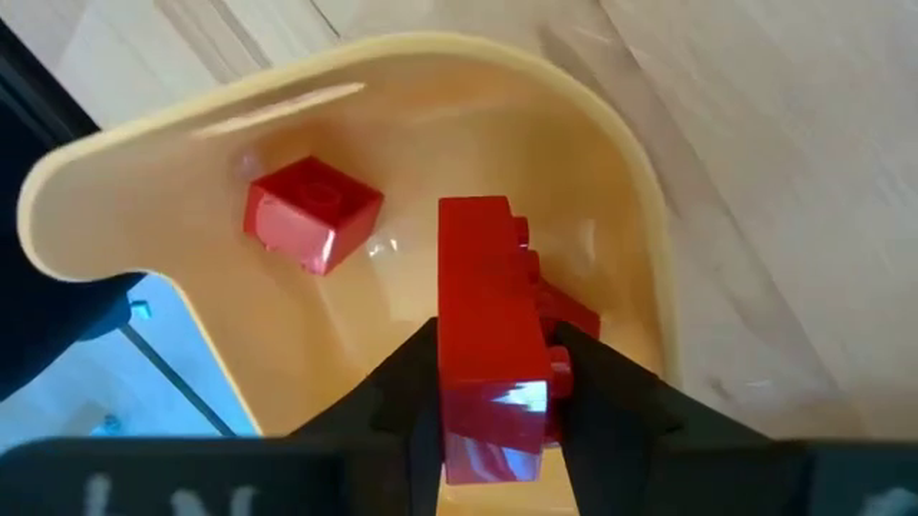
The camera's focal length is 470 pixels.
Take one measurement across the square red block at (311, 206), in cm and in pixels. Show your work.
Actual span ≈ 3.2 cm
Edge pixels: (286, 254), (332, 168)
Span in pixels = √((332 − 286)² + (254 − 168)²) = 98 px
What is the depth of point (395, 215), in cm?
16.2
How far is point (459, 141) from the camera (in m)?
0.147
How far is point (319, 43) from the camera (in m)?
0.149
